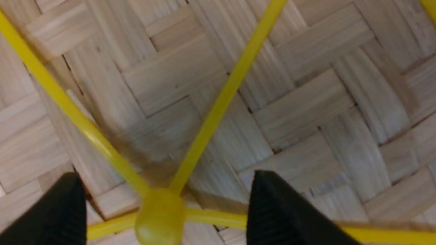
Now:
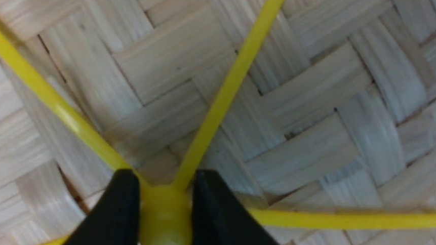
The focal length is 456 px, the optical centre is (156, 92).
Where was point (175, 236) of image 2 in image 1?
moved
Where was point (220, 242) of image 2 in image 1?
on the gripper
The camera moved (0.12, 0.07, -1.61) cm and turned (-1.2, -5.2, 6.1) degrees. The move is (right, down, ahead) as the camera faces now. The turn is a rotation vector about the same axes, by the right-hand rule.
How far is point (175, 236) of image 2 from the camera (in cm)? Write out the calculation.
Match in image 1: it moved, so can't triangulate
Depth: about 10.6 cm
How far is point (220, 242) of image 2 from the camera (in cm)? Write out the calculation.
Match in image 1: it moves with the camera, so can't triangulate
Depth: about 8.3 cm
